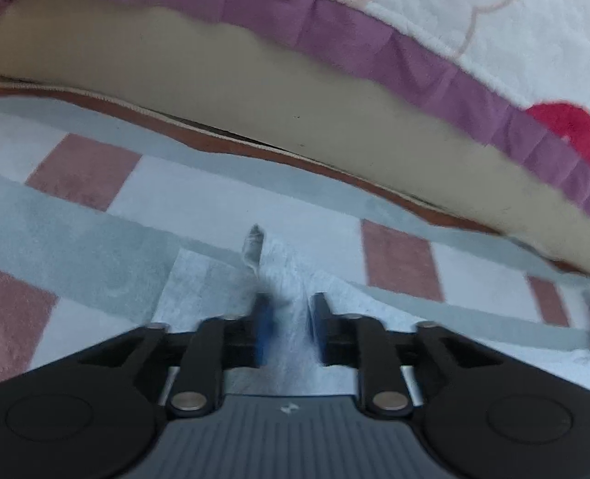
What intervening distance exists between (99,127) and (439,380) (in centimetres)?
32.0

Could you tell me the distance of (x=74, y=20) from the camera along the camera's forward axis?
0.702 feet

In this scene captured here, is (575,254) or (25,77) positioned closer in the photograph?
(25,77)

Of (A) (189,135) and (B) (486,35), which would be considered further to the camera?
(A) (189,135)

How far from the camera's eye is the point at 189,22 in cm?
22.5

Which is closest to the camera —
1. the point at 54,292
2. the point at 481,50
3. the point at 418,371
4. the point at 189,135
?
the point at 418,371

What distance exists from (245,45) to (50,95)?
0.702ft

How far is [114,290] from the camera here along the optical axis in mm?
184

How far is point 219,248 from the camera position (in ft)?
0.781

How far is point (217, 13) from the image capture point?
217 millimetres

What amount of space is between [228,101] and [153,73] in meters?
0.075

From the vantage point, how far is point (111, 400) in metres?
0.057

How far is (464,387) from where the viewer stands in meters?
0.063

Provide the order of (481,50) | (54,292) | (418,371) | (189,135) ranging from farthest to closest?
1. (189,135)
2. (481,50)
3. (54,292)
4. (418,371)

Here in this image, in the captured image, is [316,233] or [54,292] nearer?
[54,292]

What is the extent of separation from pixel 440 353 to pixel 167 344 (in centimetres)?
7.5

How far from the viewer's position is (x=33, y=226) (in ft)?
0.595

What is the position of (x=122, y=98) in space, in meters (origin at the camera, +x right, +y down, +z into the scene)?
(-0.165, -0.135, 0.277)

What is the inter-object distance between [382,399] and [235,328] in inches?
2.10

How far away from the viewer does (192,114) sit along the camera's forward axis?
0.288 m

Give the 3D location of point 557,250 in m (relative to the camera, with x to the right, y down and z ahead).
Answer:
(0.366, 0.016, 0.373)

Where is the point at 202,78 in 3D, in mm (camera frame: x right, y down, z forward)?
(-79, -138, 263)

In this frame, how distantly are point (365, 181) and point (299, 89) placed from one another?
11.4cm
